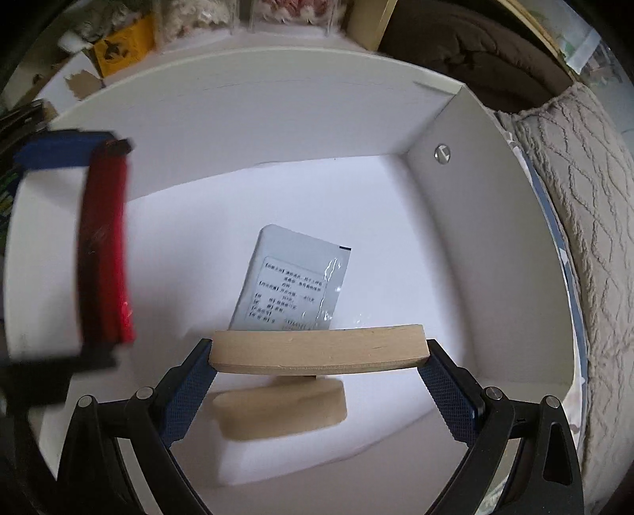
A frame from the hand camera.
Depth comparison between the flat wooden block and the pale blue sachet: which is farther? The farther one is the pale blue sachet.
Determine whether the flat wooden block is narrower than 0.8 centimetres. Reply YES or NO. NO.
